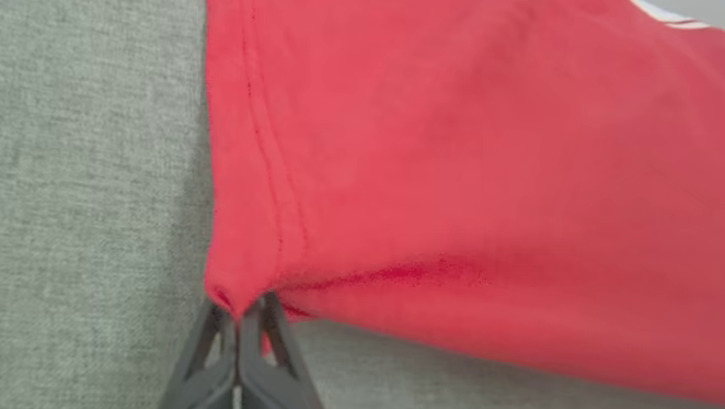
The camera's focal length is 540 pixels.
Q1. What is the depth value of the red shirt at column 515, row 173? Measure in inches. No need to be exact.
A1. 9

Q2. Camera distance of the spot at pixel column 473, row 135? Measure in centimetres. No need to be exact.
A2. 22

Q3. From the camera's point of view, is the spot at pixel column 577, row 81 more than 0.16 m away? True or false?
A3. true

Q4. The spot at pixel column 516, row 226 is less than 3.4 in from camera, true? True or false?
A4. false

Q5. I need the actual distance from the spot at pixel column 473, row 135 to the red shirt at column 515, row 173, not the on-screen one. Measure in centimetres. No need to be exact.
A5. 2

